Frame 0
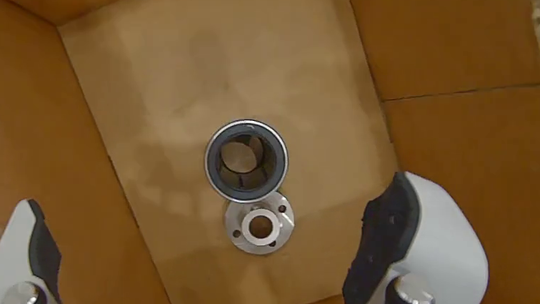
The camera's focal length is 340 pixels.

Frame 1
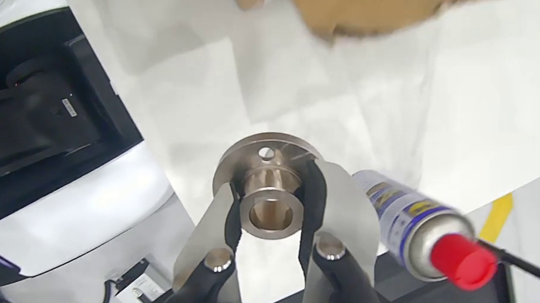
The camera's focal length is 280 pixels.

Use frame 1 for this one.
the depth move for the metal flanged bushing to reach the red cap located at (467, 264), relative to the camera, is farther
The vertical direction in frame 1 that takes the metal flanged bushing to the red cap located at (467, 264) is down.
